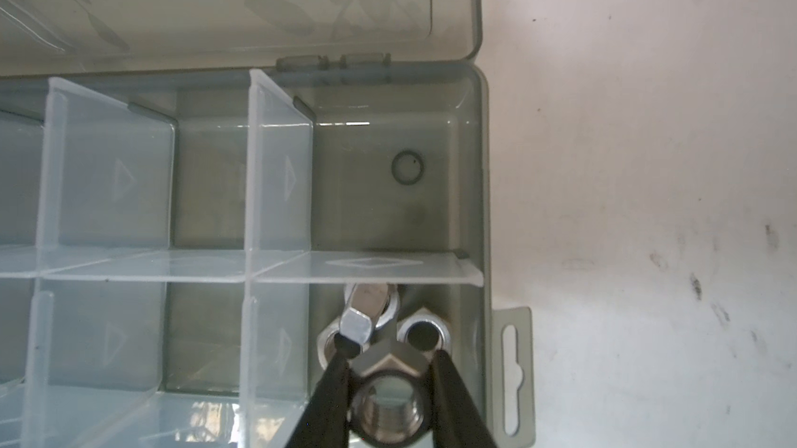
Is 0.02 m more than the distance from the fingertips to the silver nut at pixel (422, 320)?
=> nope
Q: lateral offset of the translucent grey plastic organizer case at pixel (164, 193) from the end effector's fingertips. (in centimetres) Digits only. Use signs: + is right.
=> -10.7
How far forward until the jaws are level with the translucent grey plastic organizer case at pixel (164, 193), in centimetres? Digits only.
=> 7.3
